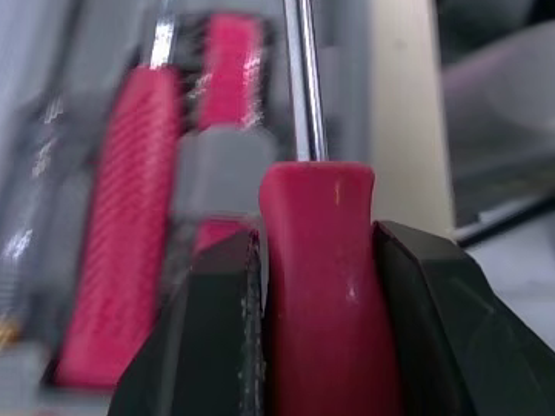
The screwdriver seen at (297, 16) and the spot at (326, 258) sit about 4.7 centimeters from each other.
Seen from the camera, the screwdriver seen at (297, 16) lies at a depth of 10.7 centimeters.
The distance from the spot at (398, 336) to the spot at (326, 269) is 1.3 centimeters.
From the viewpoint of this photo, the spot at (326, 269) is 8.4 centimeters away.
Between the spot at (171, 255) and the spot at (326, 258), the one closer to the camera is the spot at (326, 258).
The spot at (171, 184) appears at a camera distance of 17.4 centimeters.
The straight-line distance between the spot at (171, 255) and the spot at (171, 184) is 2.1 centimeters.
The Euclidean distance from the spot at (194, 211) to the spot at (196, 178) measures 1.0 centimeters.
